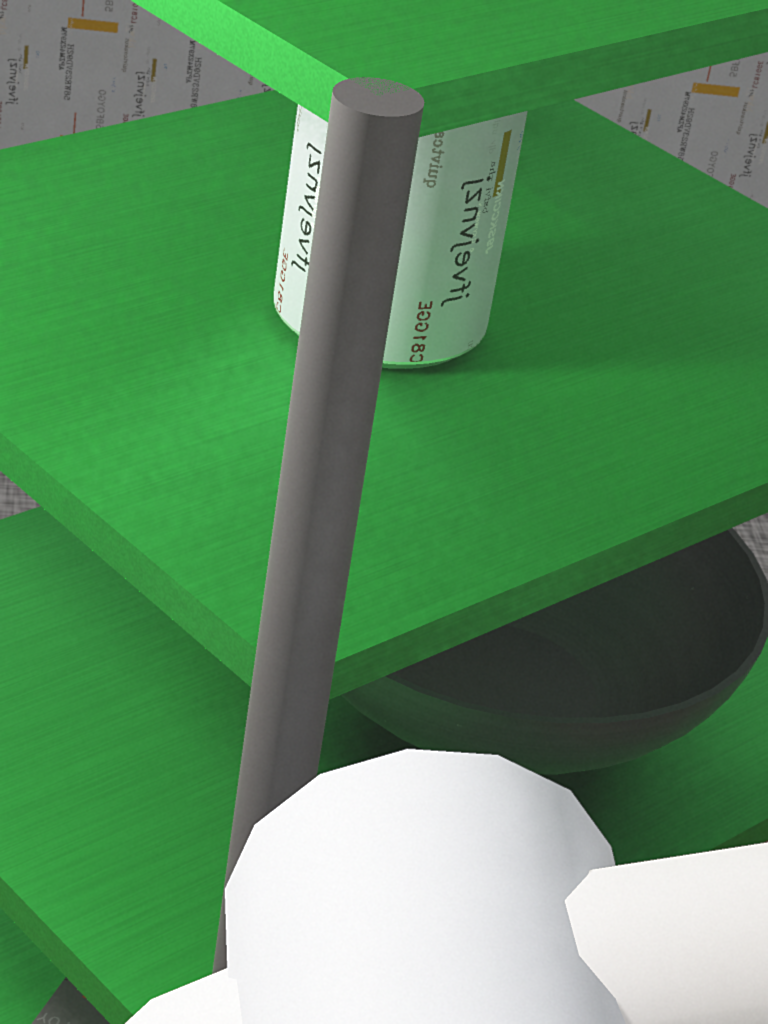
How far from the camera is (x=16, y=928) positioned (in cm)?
102.6

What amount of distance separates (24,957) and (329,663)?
435 mm

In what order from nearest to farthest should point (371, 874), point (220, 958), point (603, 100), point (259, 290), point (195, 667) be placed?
point (371, 874) → point (220, 958) → point (259, 290) → point (195, 667) → point (603, 100)

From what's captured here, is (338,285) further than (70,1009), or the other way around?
(70,1009)

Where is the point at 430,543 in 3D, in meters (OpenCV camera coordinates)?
(0.014, 0.009, 0.703)

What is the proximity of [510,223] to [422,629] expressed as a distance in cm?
26.5

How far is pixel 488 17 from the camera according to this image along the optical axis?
0.596 metres

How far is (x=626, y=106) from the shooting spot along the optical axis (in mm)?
2949

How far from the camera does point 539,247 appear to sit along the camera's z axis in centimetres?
87.7

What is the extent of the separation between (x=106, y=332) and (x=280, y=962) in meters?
0.292

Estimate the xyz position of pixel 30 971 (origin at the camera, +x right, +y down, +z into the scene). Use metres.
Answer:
(-0.150, 0.196, 1.006)

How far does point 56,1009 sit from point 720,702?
0.305 metres

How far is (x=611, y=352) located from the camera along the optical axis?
0.817 meters

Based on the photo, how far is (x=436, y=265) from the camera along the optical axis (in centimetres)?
76.3

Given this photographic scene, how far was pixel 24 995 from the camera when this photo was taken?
39.13 inches

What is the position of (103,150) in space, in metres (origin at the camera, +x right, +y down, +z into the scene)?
(-0.106, -0.137, 0.894)

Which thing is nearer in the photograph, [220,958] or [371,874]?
[371,874]

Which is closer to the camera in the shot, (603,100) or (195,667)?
(195,667)

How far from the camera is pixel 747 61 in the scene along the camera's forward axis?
2.926 meters

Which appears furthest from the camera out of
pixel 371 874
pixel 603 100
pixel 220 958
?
pixel 603 100

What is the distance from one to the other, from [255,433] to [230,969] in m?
0.212

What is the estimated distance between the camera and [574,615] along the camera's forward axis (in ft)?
3.172

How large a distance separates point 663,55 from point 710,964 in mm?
232
